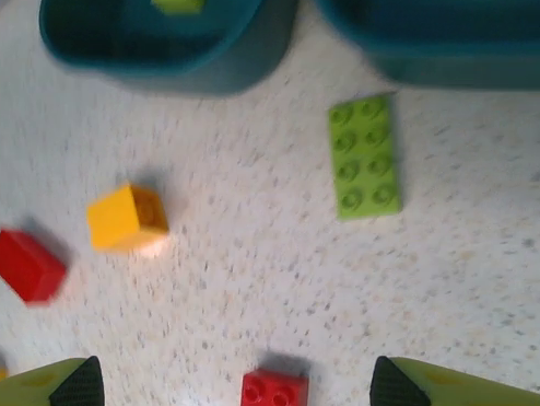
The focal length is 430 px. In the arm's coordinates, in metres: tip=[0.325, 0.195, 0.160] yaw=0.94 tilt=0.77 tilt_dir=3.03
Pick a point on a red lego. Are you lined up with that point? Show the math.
Red lego: pixel (273, 398)
Where the gripper would land if lowered vertically: (359, 333)
Offset right in the picture ≈ -0.041 m
Offset up in the picture ≈ -0.032 m
Picture right, in the arm's axes = (cos(yaw), sin(yaw)) = (cos(0.94), sin(0.94)) = (0.590, 0.808)
Picture up, in the arm's axes = (-sin(yaw), cos(yaw)) = (-0.808, 0.590)
Move = offset right × picture right + offset up × picture up = -0.041 × (0.590, 0.808) + (-0.032) × (-0.808, 0.590) = (0.002, -0.052) m
New position = tip + move = (0.325, 0.195) + (0.002, -0.052) = (0.327, 0.143) m
Length of the move = √(0.002² + (-0.052)²) = 0.052 m
Lined up (within 0.02 m)? 0.052 ≥ 0.02, so no
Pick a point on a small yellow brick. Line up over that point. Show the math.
Small yellow brick: pixel (127, 220)
Where the gripper would land if lowered vertically: (359, 333)
Offset right in the picture ≈ -0.129 m
Offset up in the picture ≈ 0.067 m
Picture right, in the arm's axes = (cos(yaw), sin(yaw)) = (cos(0.94), sin(0.94)) = (0.590, 0.808)
Picture up, in the arm's axes = (-sin(yaw), cos(yaw)) = (-0.808, 0.590)
Move = offset right × picture right + offset up × picture up = -0.129 × (0.590, 0.808) + 0.067 × (-0.808, 0.590) = (-0.130, -0.065) m
New position = tip + move = (0.325, 0.195) + (-0.130, -0.065) = (0.195, 0.130) m
Length of the move = √((-0.130)² + (-0.065)²) = 0.145 m
Already lined up (within 0.02 m)? 0.145 ≥ 0.02, so no
